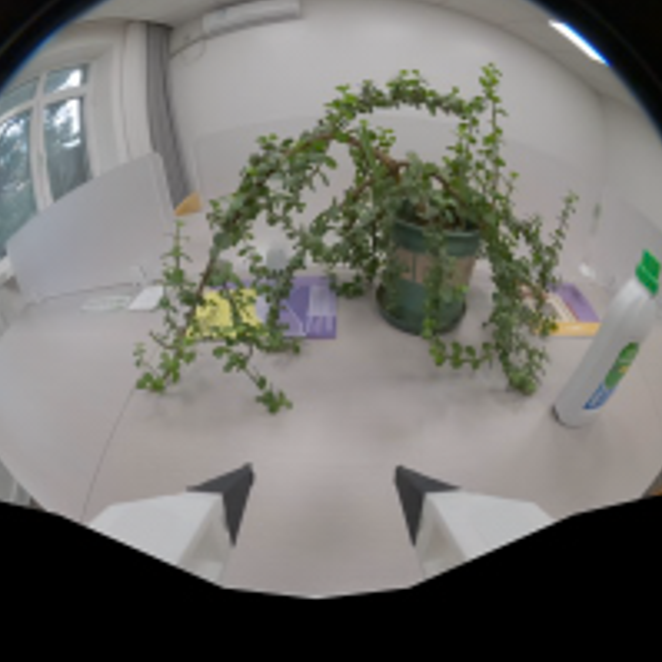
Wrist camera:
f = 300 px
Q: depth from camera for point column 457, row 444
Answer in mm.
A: The camera is 287 mm from point column 457, row 444.
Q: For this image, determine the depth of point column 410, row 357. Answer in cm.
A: 39.4 cm or so.
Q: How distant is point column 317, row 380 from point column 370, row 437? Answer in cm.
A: That's roughly 10.5 cm.
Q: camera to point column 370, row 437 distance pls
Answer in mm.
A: Estimated at 303 mm.
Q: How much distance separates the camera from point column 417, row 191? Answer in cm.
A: About 27.6 cm from the camera.
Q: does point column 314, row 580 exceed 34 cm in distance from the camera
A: nope
